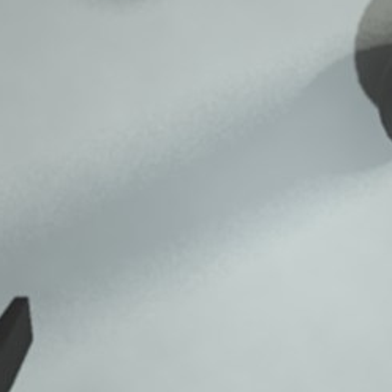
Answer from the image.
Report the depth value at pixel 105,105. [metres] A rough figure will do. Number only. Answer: 0.29
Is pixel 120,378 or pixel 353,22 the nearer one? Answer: pixel 353,22
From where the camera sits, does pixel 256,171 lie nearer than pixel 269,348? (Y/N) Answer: Y
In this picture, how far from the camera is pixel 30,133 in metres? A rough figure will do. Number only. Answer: 0.30
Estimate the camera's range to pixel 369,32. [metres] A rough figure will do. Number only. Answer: 0.28
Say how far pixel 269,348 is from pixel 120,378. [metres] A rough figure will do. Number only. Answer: 0.10
